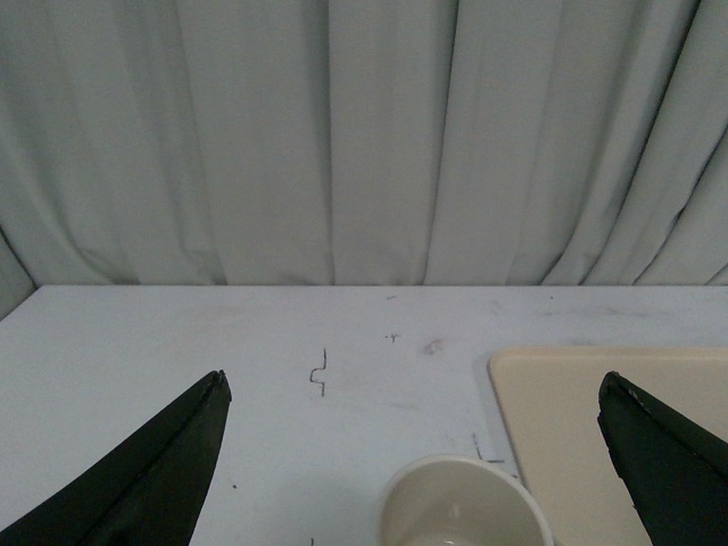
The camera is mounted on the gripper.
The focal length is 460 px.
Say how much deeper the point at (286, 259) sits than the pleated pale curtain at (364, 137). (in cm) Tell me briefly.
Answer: About 10.5 cm.
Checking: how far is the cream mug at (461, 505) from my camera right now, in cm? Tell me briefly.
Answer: 30.4 cm or so.
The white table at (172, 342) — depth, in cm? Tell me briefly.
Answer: Roughly 51.4 cm.
